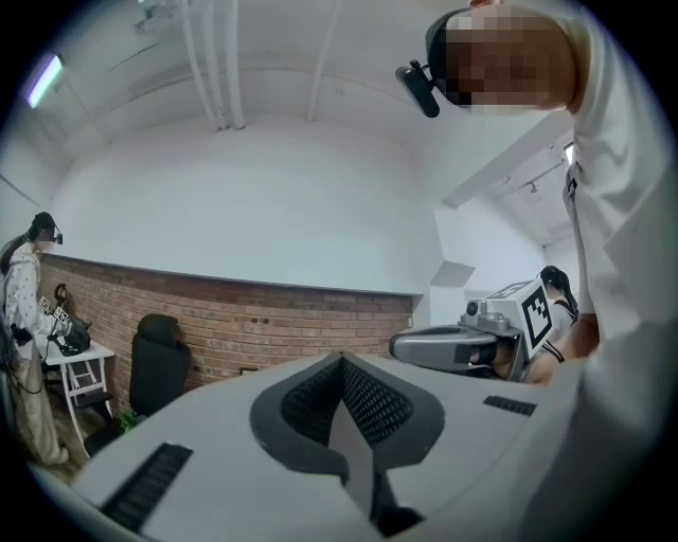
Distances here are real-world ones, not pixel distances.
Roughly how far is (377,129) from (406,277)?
5.459ft

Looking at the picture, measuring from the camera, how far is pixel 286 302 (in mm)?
1001

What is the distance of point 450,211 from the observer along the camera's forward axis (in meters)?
1.123

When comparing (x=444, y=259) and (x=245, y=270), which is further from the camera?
(x=444, y=259)

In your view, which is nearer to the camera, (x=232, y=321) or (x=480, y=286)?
(x=232, y=321)

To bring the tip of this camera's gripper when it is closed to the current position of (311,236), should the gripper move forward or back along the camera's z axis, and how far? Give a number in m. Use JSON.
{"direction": "forward", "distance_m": 0.889}

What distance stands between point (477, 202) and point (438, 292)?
1.614 meters

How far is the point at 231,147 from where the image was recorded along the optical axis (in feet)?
3.354

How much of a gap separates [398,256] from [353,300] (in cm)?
46.0

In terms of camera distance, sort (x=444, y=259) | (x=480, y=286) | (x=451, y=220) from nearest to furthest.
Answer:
(x=444, y=259) → (x=451, y=220) → (x=480, y=286)

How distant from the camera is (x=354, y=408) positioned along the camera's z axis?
3.33 inches

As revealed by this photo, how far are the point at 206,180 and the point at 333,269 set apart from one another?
1.179m

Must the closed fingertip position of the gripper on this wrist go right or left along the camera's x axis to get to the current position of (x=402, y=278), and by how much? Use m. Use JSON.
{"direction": "right", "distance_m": 0.447}

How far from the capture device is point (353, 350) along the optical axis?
40.23 inches

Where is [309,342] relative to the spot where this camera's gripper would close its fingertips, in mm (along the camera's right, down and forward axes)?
(-190, 421, 863)

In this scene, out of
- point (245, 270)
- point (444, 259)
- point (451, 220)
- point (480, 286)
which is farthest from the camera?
point (480, 286)

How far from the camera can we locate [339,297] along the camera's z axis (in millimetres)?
1093

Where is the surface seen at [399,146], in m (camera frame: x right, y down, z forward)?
(0.733, -1.459, 1.546)

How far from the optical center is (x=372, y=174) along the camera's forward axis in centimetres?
128.3

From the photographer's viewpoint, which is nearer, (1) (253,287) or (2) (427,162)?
(1) (253,287)

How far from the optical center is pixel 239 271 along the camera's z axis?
0.842 m

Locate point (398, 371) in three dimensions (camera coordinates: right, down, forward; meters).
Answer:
(0.034, 0.057, 0.078)

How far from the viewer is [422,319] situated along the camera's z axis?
1.101 m

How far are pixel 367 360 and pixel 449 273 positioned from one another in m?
1.238

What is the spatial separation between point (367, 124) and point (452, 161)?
1025 millimetres

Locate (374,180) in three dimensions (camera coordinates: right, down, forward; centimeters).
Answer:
(31.7, -77.6, 126.5)

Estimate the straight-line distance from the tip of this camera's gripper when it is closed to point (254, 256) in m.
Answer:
0.930
